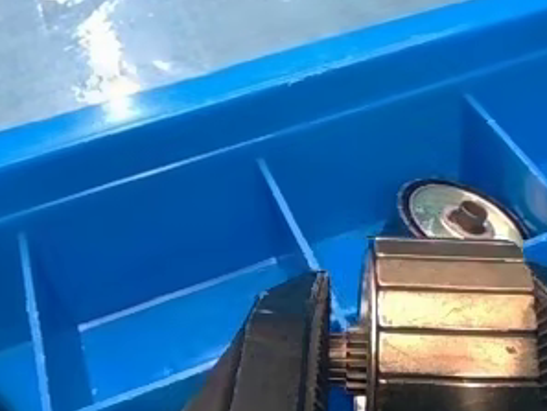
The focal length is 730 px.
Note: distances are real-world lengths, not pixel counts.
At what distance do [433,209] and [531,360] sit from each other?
0.287 ft

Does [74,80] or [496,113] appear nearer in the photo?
[496,113]

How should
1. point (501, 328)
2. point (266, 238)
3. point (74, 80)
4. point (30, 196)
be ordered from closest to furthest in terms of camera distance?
point (501, 328)
point (30, 196)
point (266, 238)
point (74, 80)

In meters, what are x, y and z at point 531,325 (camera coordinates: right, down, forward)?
(0.031, 0.014, 0.086)

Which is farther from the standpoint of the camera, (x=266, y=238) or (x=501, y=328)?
(x=266, y=238)

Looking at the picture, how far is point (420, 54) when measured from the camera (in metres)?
0.173

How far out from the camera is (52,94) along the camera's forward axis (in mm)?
280

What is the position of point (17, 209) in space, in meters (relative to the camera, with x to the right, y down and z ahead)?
(-0.054, 0.001, 0.159)

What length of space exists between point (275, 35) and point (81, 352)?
6.24 inches

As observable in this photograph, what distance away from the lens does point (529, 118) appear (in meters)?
0.199

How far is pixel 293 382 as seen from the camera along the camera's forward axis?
72 mm

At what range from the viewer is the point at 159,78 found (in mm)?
281

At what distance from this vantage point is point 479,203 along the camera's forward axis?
0.175 m

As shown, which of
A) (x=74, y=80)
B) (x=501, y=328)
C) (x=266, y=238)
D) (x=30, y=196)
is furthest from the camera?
(x=74, y=80)

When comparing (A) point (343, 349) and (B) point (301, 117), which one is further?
(B) point (301, 117)

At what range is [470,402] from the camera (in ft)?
0.276

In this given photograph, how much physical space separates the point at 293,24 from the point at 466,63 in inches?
5.05

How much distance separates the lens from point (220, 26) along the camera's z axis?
301 mm

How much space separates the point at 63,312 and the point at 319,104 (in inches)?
3.04

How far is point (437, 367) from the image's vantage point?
8.5cm

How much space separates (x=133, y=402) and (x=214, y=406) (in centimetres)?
6.8

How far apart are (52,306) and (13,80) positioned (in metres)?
0.151

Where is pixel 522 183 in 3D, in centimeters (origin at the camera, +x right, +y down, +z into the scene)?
(6.0, -0.5, 17.1)
